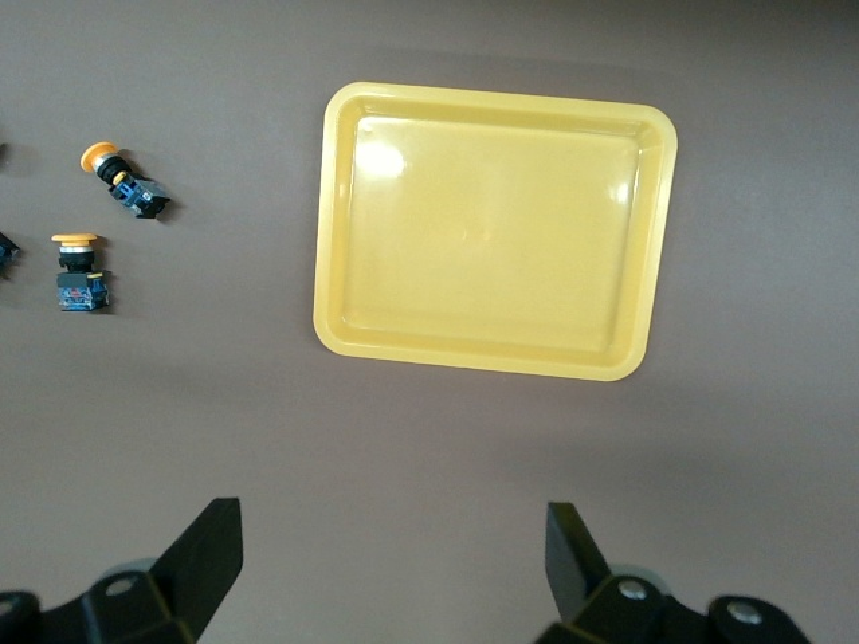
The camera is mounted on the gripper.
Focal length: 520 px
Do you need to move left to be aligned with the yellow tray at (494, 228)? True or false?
false
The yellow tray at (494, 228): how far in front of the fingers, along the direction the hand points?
15 inches
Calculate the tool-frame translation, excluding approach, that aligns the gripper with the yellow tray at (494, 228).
right 3 inches, up 4 inches
